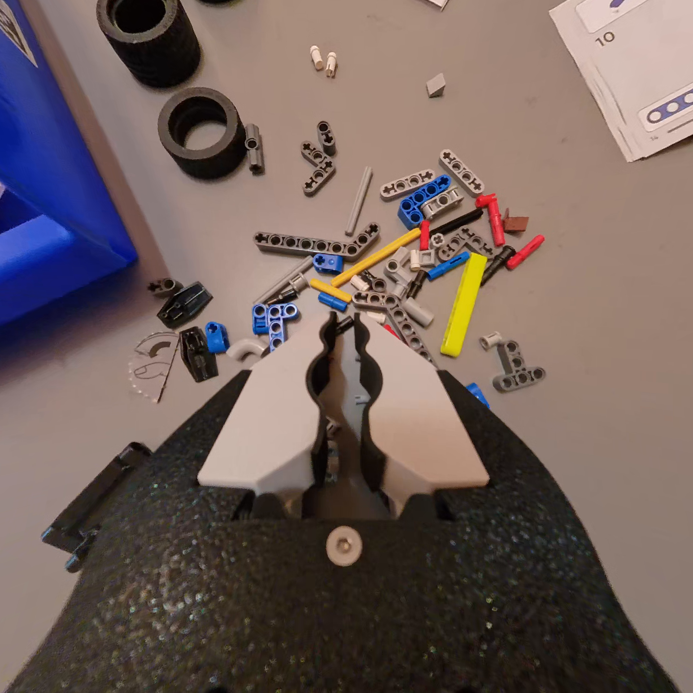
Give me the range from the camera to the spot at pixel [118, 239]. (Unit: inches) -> It's roughly 5.4 in from the lens.
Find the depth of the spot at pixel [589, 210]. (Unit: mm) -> Its depth is about 160 mm.
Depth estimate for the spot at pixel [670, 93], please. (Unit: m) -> Roughly 0.156 m from the viewpoint.
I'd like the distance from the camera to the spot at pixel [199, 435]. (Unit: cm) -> 7.4 cm or so.
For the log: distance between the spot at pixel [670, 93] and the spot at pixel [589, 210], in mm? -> roughly 74 mm
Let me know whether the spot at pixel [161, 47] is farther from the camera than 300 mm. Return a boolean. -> False
